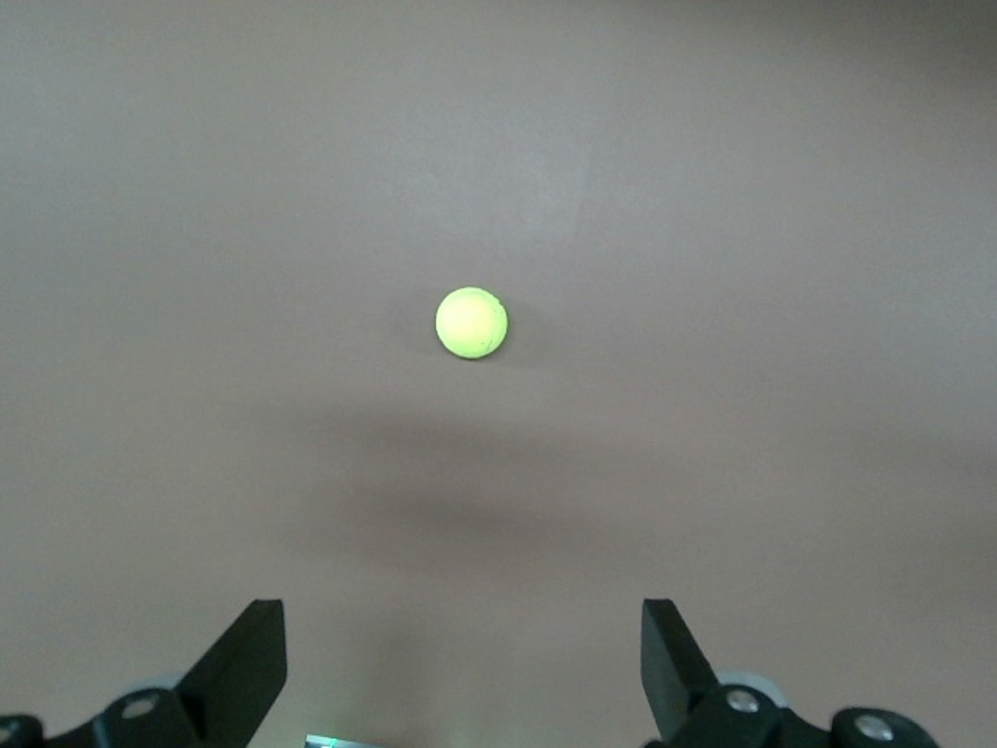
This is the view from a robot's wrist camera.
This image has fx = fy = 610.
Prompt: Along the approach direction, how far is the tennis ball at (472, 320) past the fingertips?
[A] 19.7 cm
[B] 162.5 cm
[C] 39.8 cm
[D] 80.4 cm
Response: C

